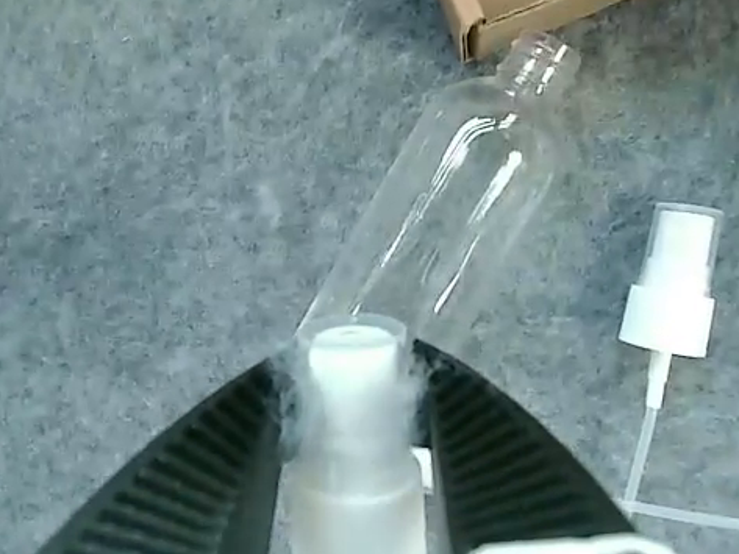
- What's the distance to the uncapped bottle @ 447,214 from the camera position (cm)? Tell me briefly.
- Roughly 21.6 centimeters from the viewpoint.
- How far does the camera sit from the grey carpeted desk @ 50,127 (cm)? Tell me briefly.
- It's 23.1 centimeters away.
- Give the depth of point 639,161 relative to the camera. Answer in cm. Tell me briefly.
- 20.8 centimeters, roughly.
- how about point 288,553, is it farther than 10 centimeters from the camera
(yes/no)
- yes
